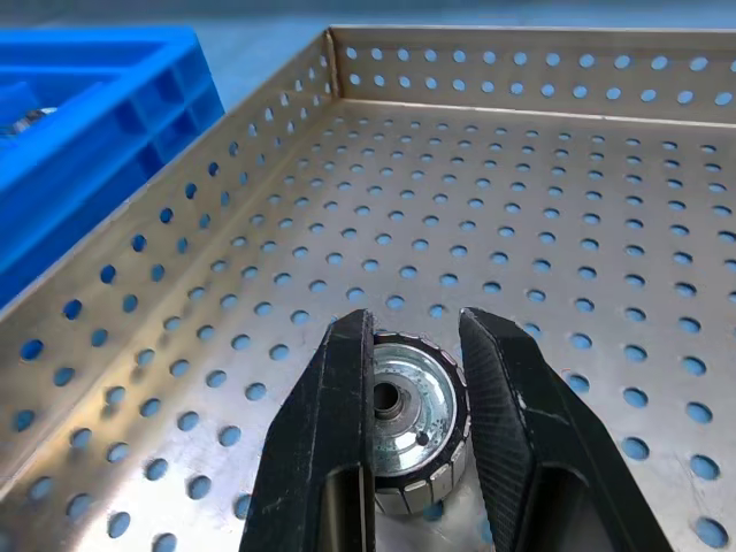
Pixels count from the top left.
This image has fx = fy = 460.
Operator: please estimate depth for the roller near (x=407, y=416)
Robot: Somewhere near 0.097 m.
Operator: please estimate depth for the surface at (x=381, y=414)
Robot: Somewhere near 0.096 m.
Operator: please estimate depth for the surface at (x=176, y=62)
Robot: Somewhere near 0.194 m.
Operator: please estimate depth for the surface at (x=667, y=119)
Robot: Somewhere near 0.229 m.
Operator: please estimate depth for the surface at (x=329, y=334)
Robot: Somewhere near 0.086 m.
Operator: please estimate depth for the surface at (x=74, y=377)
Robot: Somewhere near 0.151 m.
